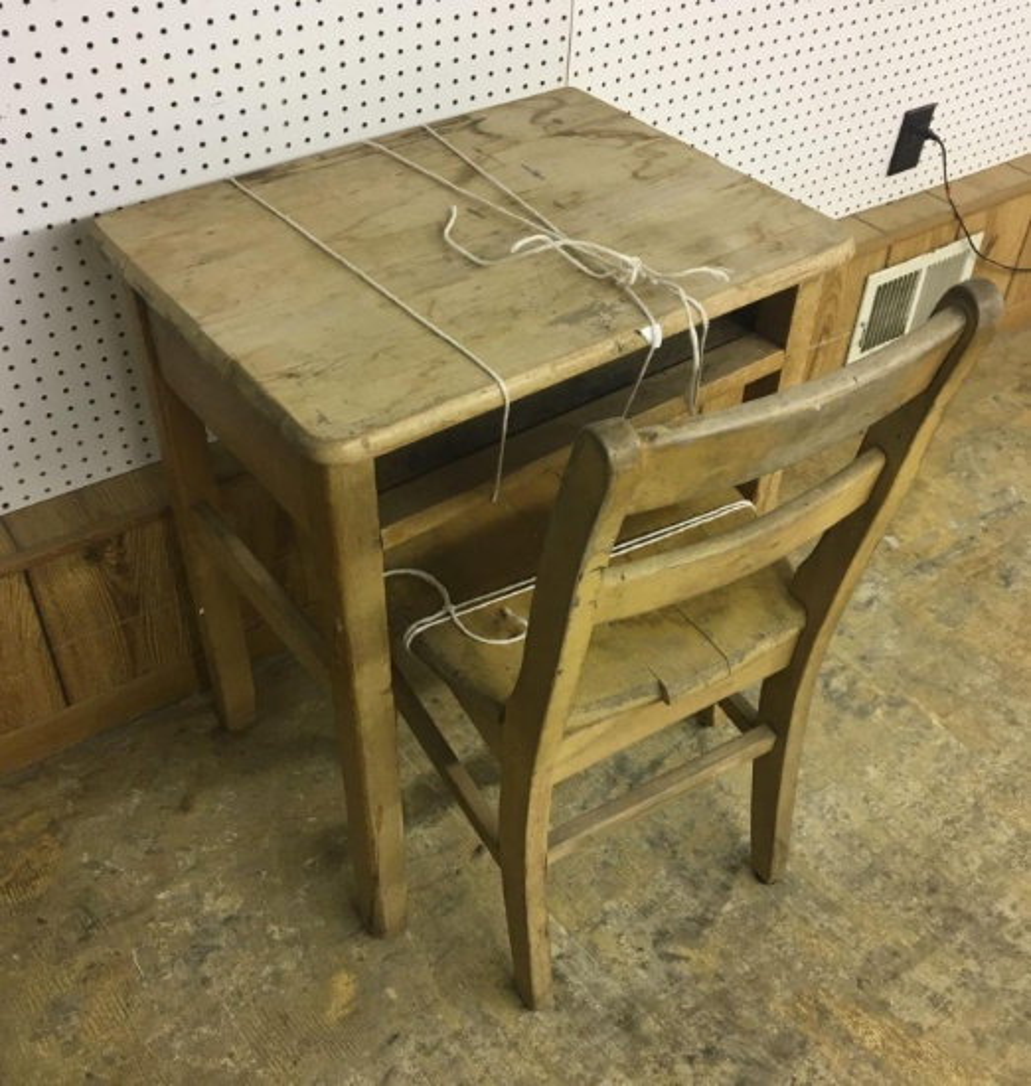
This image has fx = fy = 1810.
Which is more close to camera, the chair backrest or the wooden desk leg at 360,686?

chair backrest

distance camera the black outlet cover
Use m. Leave out the unit.

2.87

What's the z-distance of pixel 307,794 from the camera? Use m. Leave out the unit.

2.39

What distance is pixel 909,214 from the camera at? Use m. Leave out the unit.

2.94

Say how far the chair backrest at 725,463 is from the black outlet cover at 911,139. Use m. Leave out the unit.

1.49

What's the distance to pixel 907,591 from the camera position? Use m. Leave out the unit.

2.73

Estimate the distance that separates the wooden desk leg at 360,686 and pixel 907,591. Use m. Leave out the unit.

1.13

Distance of pixel 712,676 from camera < 3 meters? (yes/no)

yes

